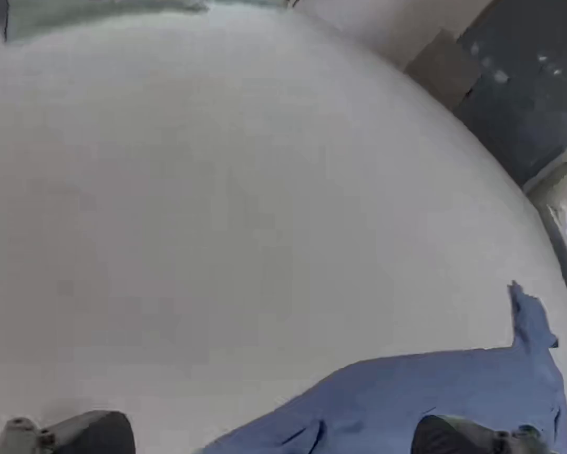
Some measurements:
How far away from the viewer does the spot at (474, 156) sit? Roughly is fine. Say it as you would aloud.
Answer: Thirty-three inches
Now find how far the spot at (289, 326) is from the spot at (73, 118). Roughly is fine. Say it as you would aloud.
Answer: Ten inches
In terms of distance from the camera, does the spot at (347, 249) exceed the spot at (57, 404)? (Y/N)
Answer: Y
Which is farther out, the spot at (289, 326) or the spot at (253, 371)?
Answer: The spot at (289, 326)
What is the Euclidean distance between the spot at (347, 249) and the spot at (432, 390)? Roughly is fine. Say it as you would aloud.
Answer: Six inches
So how far away from us is the spot at (432, 390) in this picture? Roughly is fine. Say it as you would aloud.
Answer: Eight inches
What is the distance between the spot at (474, 156) and the spot at (253, 371), measured point to point? Roughly is fine. Say it as you would aloud.
Answer: Thirty-nine inches
What's the depth to the spot at (73, 118)? Roughly is fine. Say it as you would aloud.
Answer: Eight inches
